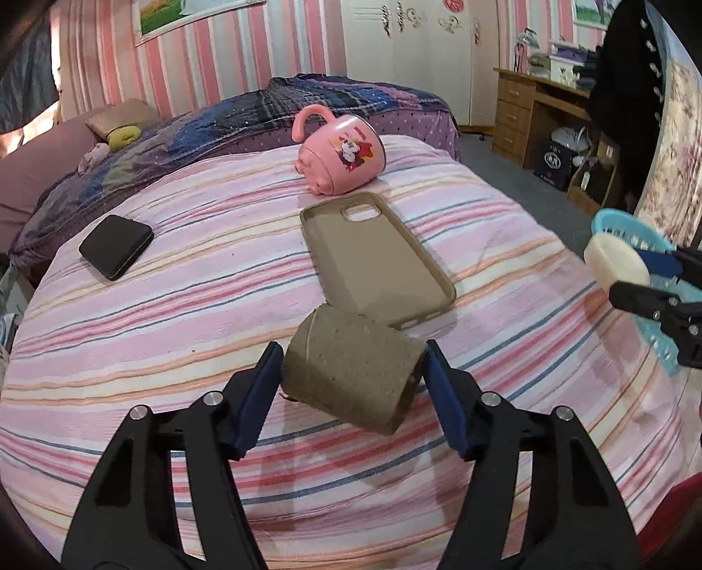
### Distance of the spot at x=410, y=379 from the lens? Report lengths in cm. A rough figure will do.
Its depth is about 10 cm.

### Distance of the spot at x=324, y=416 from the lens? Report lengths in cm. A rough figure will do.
Its depth is about 12 cm.

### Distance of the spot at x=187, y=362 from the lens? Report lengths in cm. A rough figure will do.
Its depth is about 14 cm.

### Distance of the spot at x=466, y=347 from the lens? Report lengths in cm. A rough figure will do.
Its depth is about 14 cm.

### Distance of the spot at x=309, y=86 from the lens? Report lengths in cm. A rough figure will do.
Its depth is about 115 cm.

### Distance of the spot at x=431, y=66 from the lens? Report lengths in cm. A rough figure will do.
Its depth is about 172 cm.

